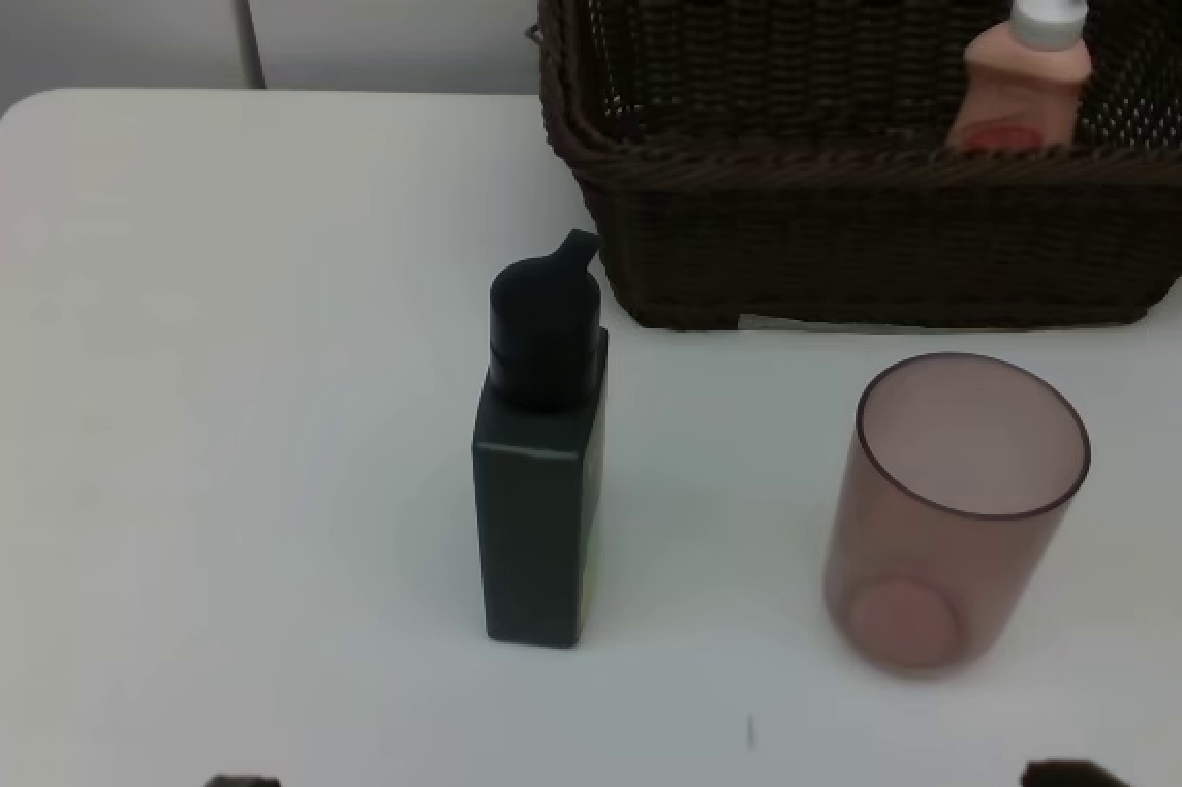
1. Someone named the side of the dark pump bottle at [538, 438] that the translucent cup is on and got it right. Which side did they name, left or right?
Right
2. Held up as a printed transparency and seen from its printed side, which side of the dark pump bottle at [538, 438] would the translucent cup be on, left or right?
Right
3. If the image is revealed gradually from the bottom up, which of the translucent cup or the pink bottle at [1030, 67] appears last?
The pink bottle
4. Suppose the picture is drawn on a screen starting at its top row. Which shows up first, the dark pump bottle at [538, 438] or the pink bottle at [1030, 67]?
The pink bottle
